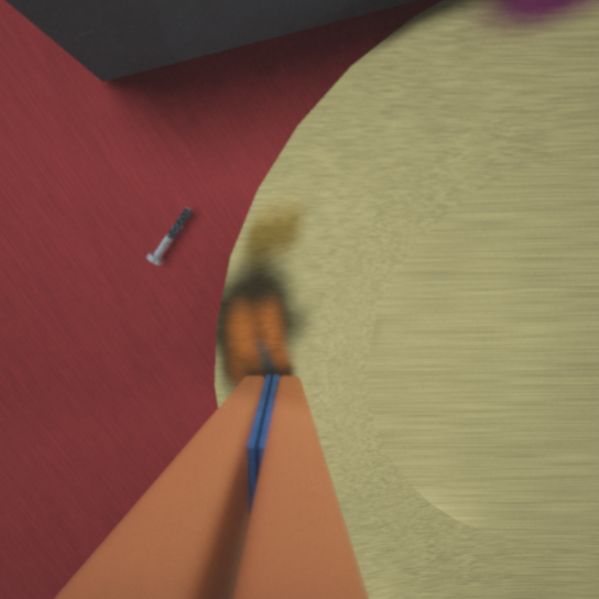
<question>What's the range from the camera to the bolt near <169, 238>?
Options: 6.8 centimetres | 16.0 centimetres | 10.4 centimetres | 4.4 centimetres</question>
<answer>10.4 centimetres</answer>
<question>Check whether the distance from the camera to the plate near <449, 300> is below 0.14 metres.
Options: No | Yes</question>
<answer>Yes</answer>
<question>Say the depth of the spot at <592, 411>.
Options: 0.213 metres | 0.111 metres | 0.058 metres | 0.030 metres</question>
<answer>0.111 metres</answer>
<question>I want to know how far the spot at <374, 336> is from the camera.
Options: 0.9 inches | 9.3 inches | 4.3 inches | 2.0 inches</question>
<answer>4.3 inches</answer>
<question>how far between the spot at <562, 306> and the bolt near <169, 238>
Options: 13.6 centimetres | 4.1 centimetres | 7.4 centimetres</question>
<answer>13.6 centimetres</answer>
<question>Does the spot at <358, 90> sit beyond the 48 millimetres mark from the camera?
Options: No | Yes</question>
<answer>Yes</answer>
